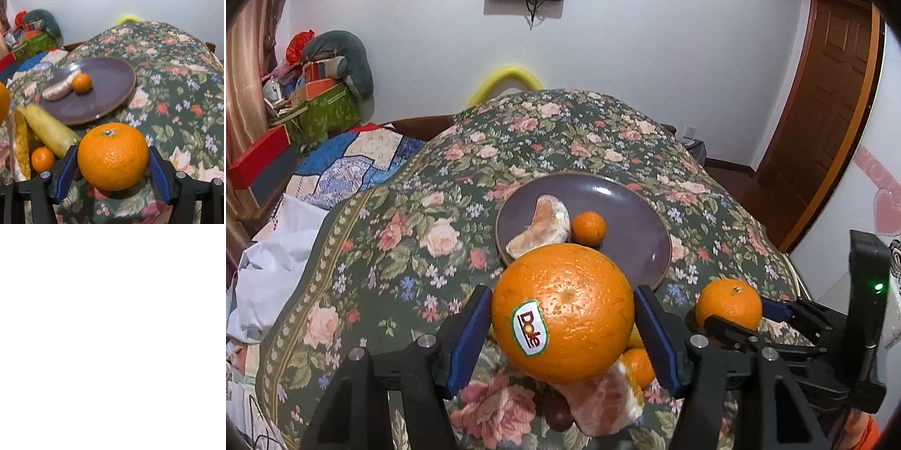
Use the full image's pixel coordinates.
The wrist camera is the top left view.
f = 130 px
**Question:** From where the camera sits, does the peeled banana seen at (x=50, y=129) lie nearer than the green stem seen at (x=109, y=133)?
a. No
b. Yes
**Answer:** a.

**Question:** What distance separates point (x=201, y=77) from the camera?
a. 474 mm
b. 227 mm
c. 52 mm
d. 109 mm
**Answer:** b.

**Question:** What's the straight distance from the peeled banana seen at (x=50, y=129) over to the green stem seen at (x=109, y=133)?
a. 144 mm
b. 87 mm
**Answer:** b.

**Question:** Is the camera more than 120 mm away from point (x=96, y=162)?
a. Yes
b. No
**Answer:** b.

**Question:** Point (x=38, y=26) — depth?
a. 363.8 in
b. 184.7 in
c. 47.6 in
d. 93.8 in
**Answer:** c.

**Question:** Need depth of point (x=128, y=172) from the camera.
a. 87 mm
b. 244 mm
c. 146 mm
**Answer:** a.

